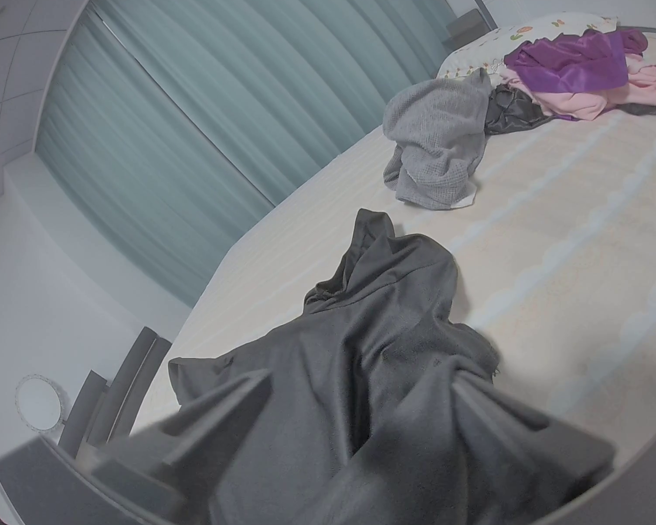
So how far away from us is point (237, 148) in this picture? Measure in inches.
approx. 52.8 in

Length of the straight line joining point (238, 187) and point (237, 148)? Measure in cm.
approx. 27.1 cm

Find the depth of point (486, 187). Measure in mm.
approx. 213 mm

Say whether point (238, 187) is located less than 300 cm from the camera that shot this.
yes

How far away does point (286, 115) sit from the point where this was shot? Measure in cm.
approx. 121.9 cm

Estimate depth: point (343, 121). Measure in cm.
approx. 122.5 cm

